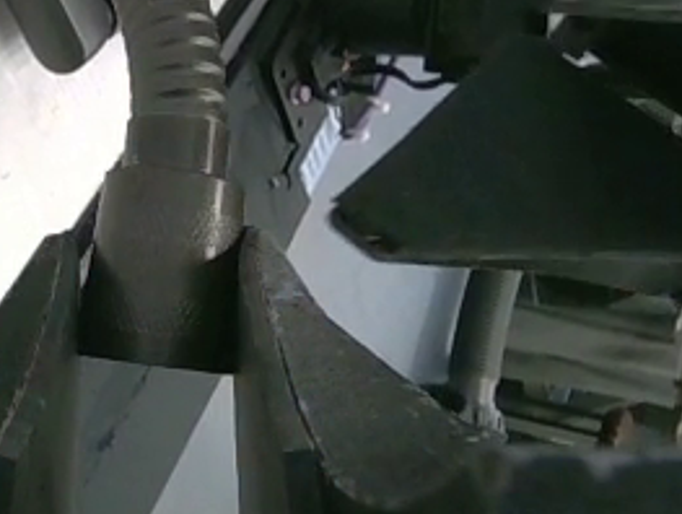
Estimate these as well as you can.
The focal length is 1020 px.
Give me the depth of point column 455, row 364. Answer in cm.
97.5 cm.
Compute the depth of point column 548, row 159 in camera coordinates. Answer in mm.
209 mm.
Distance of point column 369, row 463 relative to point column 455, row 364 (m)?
0.910 m.
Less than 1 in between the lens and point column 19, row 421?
No.
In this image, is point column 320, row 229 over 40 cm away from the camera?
Yes.
